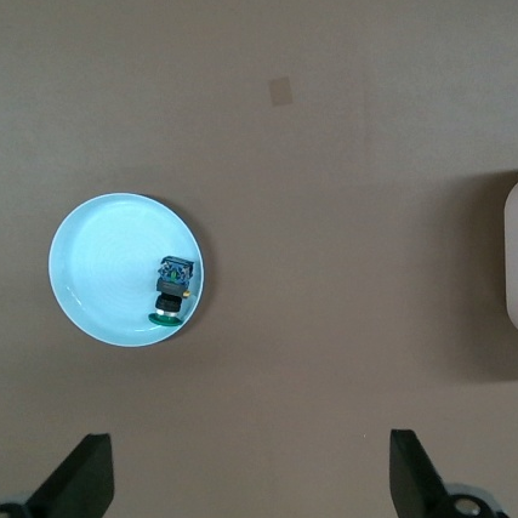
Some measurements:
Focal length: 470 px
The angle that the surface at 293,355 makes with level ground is 0 degrees.
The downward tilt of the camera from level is 79 degrees.
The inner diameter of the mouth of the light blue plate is 17.4cm.
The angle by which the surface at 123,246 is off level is 1 degree.
